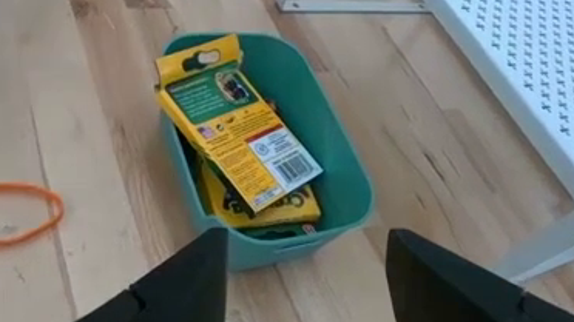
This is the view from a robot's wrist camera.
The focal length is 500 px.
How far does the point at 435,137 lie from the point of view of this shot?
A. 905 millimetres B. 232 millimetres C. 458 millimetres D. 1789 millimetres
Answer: C. 458 millimetres
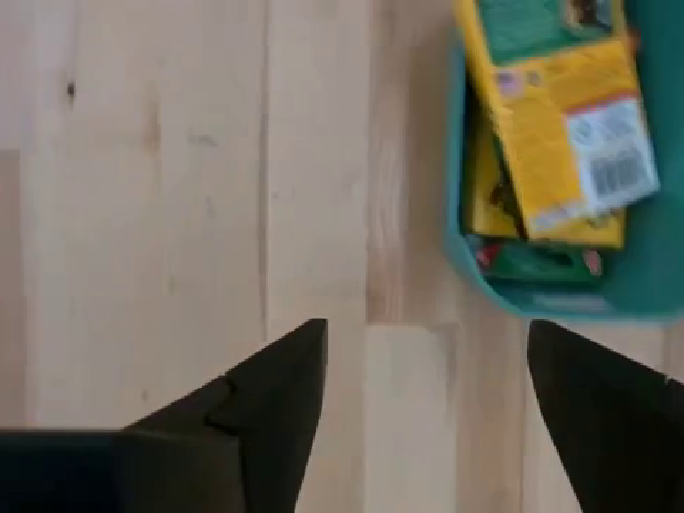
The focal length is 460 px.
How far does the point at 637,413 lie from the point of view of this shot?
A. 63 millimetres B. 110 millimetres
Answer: A. 63 millimetres
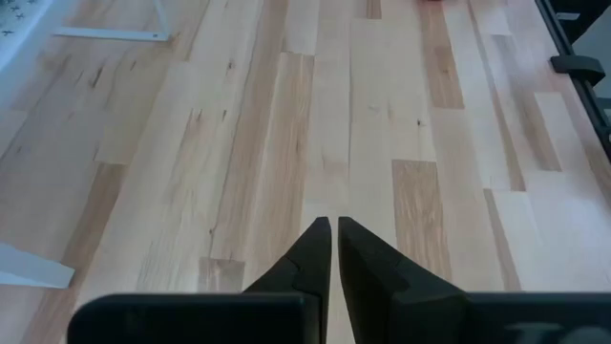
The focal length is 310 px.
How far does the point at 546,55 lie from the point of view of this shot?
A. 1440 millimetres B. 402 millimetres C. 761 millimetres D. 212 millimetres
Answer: B. 402 millimetres
